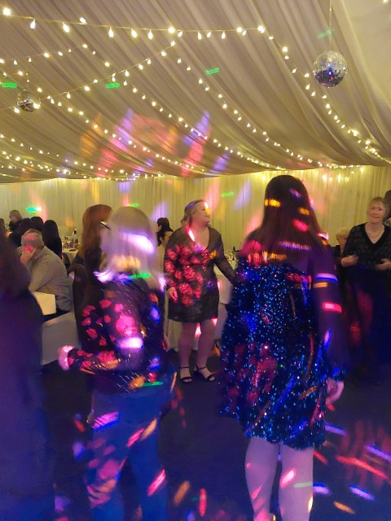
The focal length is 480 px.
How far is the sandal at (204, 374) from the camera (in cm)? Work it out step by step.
Edge pixels: (196, 367), (214, 380)
Physical size across the line of sight ≈ 20.9 cm
Apparent size = √((214 − 196)² + (380 − 367)²) = 22 px
Depth = focal length × physical size ÷ apparent size = 480 × 20.9 ÷ 22 = 456.0 cm
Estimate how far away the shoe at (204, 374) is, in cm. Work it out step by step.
Edge pixels: (196, 367), (215, 380)
Physical size across the line of sight ≈ 21.0 cm
Apparent size = √((215 − 196)² + (380 − 367)²) = 23 px
Depth = focal length × physical size ÷ apparent size = 480 × 21.0 ÷ 23 = 438.3 cm
